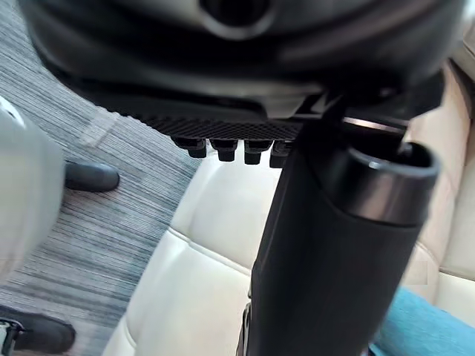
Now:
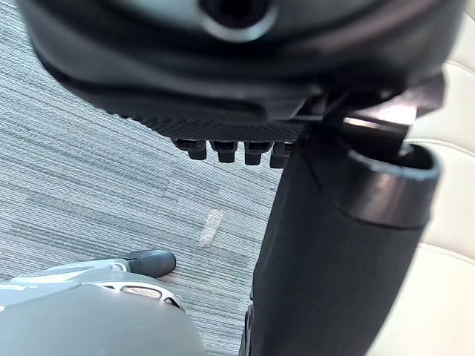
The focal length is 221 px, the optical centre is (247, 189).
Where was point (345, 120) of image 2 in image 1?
moved
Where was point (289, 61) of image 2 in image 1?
on the gripper
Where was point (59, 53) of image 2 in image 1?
on the gripper
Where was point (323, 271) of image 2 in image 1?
on the gripper
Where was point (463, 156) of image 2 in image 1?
hidden
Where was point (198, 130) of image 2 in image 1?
on the gripper
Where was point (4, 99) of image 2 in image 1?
out of view
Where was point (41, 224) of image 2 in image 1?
out of view
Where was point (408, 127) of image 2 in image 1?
on the gripper
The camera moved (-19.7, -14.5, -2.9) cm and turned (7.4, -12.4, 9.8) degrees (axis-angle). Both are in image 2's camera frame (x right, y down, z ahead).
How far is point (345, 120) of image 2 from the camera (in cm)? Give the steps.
Match in image 1: it moved, so can't triangulate
Estimated depth ≈ 5.1 cm
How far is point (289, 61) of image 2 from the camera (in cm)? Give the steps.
Match in image 1: it moves with the camera, so can't triangulate
Estimated depth ≈ 4.4 cm
